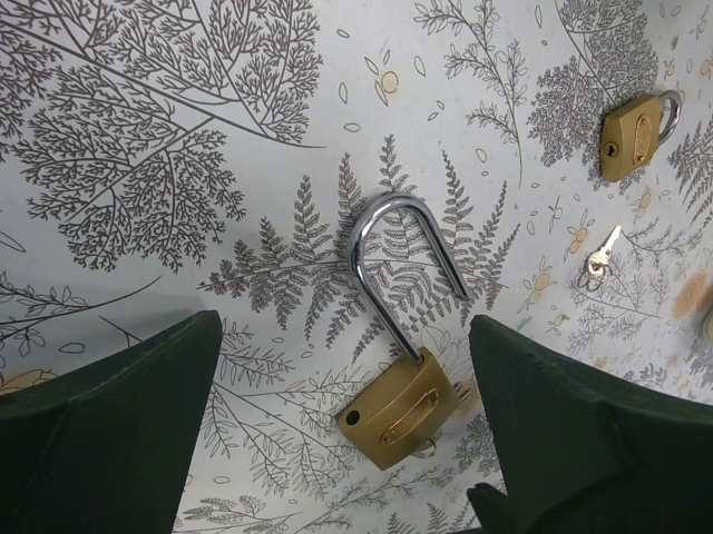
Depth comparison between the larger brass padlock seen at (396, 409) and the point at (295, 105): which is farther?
the larger brass padlock seen at (396, 409)
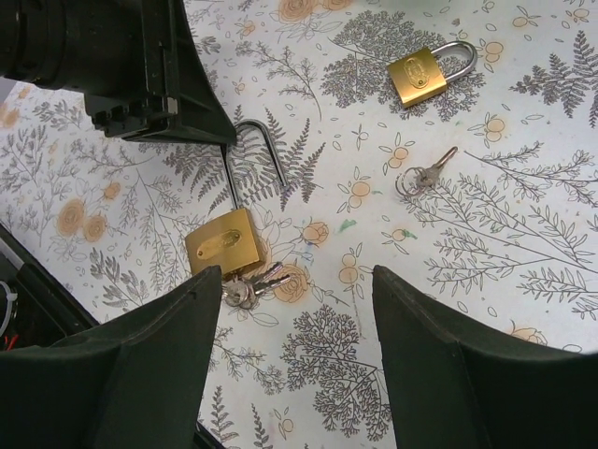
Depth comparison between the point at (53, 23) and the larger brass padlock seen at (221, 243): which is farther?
the larger brass padlock seen at (221, 243)
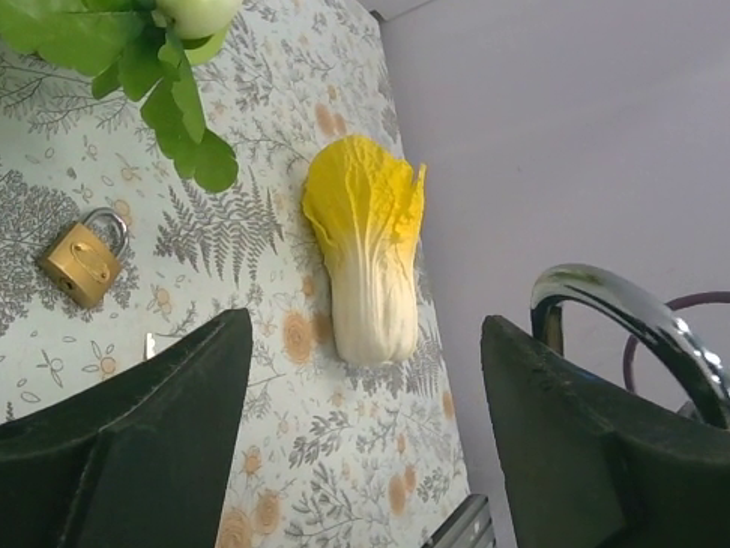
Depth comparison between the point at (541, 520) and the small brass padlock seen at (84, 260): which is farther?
the small brass padlock seen at (84, 260)
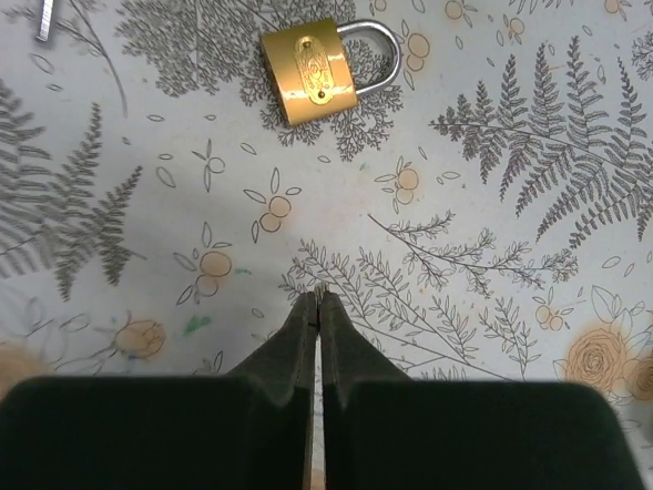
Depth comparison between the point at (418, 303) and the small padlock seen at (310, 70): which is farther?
the point at (418, 303)
